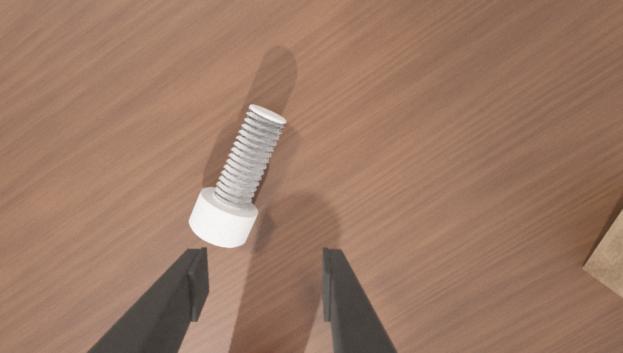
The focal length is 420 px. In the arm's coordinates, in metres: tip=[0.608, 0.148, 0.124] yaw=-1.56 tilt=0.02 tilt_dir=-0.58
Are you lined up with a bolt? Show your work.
Bolt: at (238, 182)
Spot straight below the gripper: (277, 194)
Offset right in the picture ~ -0.015 m
Offset up in the picture ~ 0.011 m
Picture right, in the arm's axes = (cos(yaw), sin(yaw)) = (cos(-1.56), sin(-1.56)) = (0.011, -1.000)
Picture up, in the arm's axes = (-sin(yaw), cos(yaw)) = (1.000, 0.011)
Move = offset right * picture right + offset up * picture up = -0.015 * (0.011, -1.000) + 0.011 * (1.000, 0.011) = (0.011, 0.015) m
Goal = tip + move = (0.608, 0.148) + (0.011, 0.015) = (0.619, 0.163) m
Length of the move = sqrt(0.011**2 + 0.015**2) = 0.019 m
Lined up (within 0.02 m)? 0.019 < 0.02, so yes
